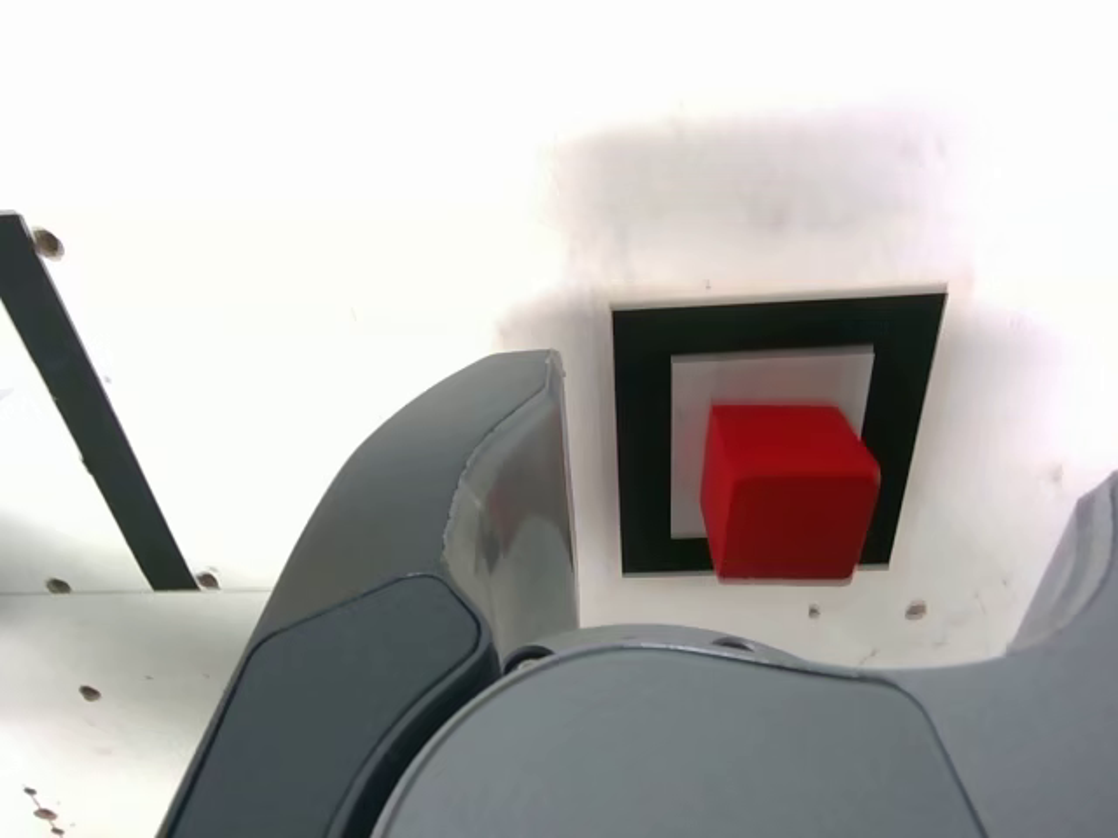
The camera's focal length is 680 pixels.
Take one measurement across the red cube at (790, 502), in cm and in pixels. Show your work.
True span ≈ 5.3 cm
Edge pixels: (790, 405), (790, 578)
Span in pixels = 578 - 405 = 173 px
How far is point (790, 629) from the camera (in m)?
0.266
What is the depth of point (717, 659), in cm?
6.1
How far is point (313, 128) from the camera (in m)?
0.183
